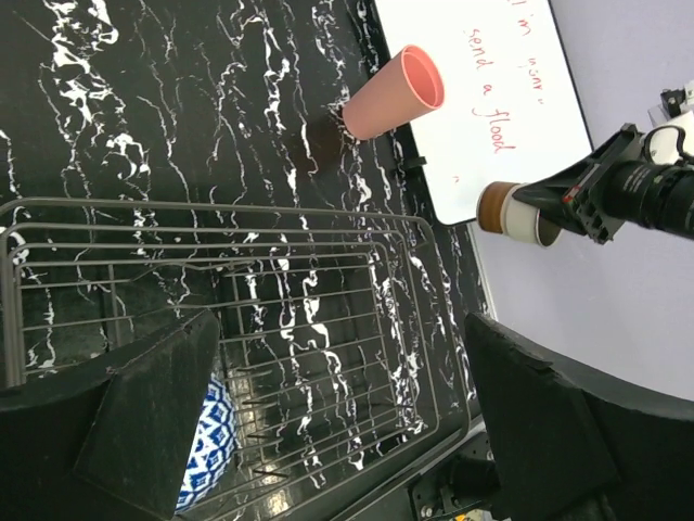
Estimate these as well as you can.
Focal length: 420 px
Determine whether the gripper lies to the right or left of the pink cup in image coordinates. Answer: left
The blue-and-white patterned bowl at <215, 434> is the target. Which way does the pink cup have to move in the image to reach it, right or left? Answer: left
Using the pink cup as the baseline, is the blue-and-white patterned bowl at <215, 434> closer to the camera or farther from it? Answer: closer
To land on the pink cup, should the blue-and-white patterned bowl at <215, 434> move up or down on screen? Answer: up
